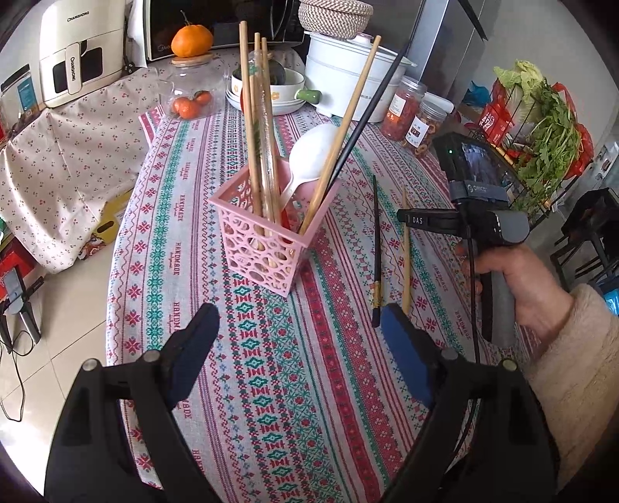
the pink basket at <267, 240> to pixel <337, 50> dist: 41 cm
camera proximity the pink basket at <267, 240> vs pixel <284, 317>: the pink basket at <267, 240>
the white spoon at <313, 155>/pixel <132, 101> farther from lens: pixel <132, 101>
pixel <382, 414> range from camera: 17 cm
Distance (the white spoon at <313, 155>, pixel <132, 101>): 53 cm
